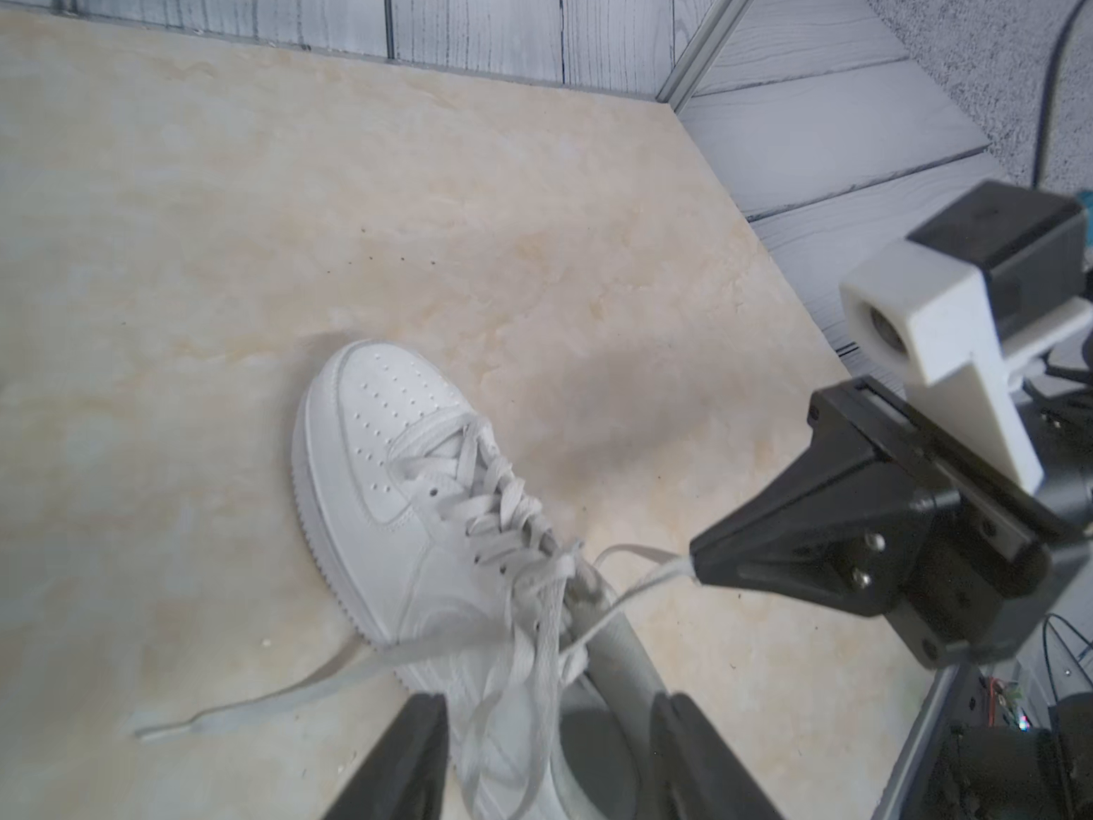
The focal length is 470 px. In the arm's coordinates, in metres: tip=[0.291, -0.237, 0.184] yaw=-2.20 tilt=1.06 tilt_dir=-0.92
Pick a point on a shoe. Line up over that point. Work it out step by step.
Shoe: at (484, 608)
Where the gripper would land: (373, 718)
Error right in the image ≈ 0.024 m
Error up in the image ≈ 0.036 m
Image right, in the arm's axes = (cos(yaw), sin(yaw)) = (cos(-2.20), sin(-2.20)) = (-0.589, -0.808)
Image up, in the arm's axes = (-sin(yaw), cos(yaw)) = (0.808, -0.589)
Move = error right * image right + error up * image up = 0.024 * (-0.589, -0.808) + 0.036 * (0.808, -0.589) = (0.015, -0.041) m
Target = tip + move = (0.291, -0.237) + (0.015, -0.041) = (0.306, -0.278) m
Distance to move = sqrt(0.015^2 + (-0.041)^2) = 0.044 m
Lined up before moving (within 0.02 m)? 0.044 >= 0.02, so no
